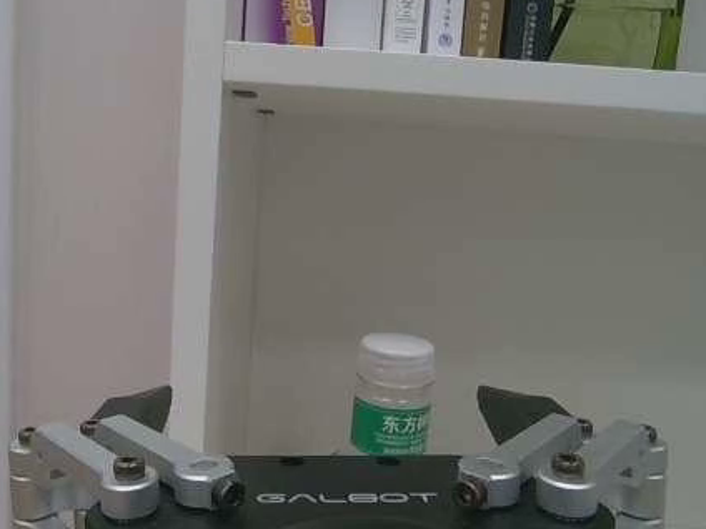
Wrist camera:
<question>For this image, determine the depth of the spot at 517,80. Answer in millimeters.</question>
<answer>It's roughly 294mm from the lens.</answer>
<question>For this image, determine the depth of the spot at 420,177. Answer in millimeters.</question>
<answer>It's roughly 539mm from the lens.</answer>
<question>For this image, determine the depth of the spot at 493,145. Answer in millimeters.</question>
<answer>It's roughly 538mm from the lens.</answer>
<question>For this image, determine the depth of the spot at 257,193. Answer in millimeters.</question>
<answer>It's roughly 512mm from the lens.</answer>
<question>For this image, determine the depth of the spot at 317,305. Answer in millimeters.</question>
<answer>It's roughly 551mm from the lens.</answer>
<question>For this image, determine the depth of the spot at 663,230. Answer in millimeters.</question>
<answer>It's roughly 558mm from the lens.</answer>
